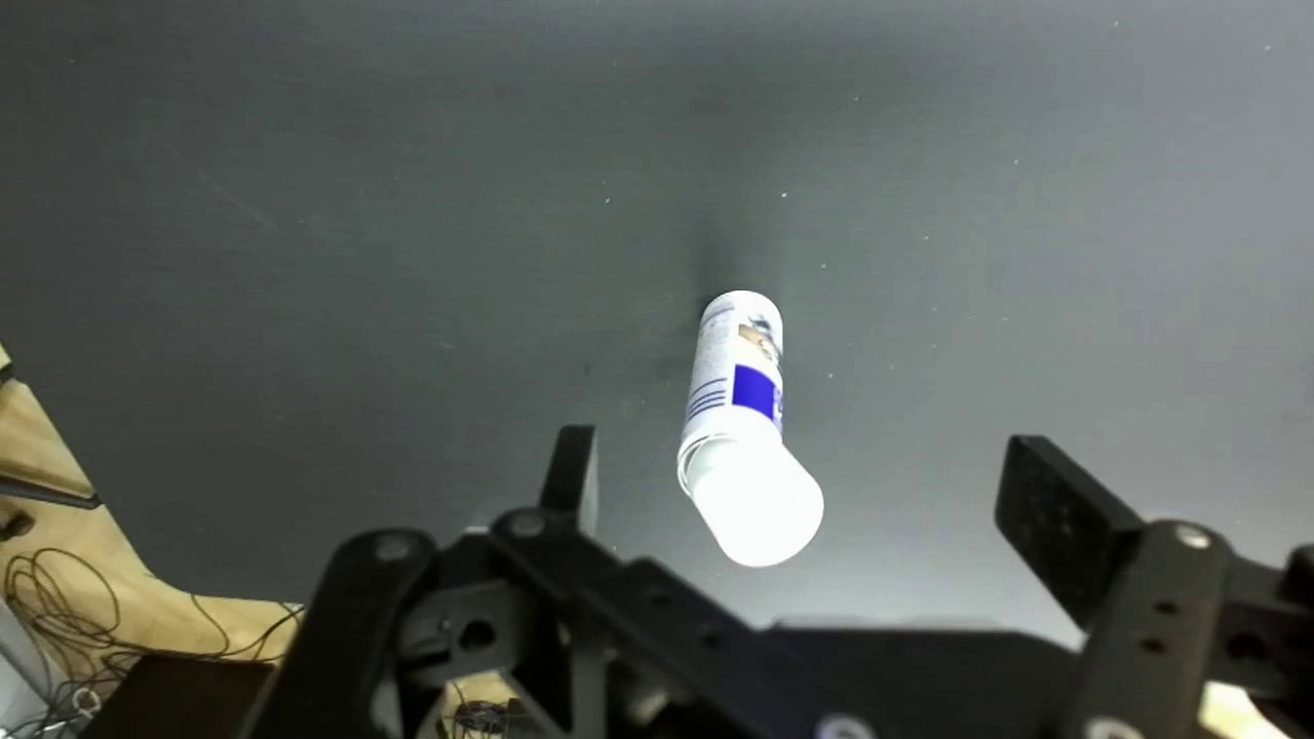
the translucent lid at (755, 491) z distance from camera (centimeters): 38.9
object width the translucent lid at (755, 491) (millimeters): 61
